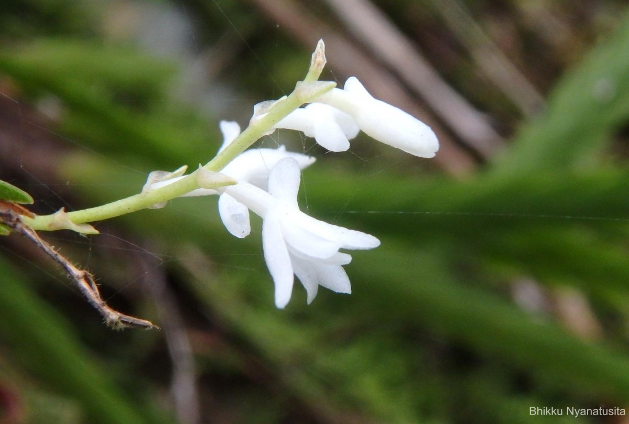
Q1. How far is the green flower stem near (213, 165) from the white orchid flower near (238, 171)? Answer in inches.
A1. Just about 0.2 inches.

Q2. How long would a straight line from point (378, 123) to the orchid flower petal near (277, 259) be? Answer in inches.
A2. Looks like 0.3 inches.

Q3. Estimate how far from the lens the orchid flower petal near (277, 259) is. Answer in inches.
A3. I'd say 1.7 inches.

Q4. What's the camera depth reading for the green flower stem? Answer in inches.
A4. 1.7 inches or so.

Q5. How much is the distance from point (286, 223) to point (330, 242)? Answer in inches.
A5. approx 0.1 inches

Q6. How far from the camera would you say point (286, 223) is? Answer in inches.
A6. The camera is 1.7 inches from point (286, 223).

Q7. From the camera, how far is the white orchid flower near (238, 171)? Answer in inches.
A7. The depth is 1.9 inches.

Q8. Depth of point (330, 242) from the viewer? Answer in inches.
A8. 1.7 inches.

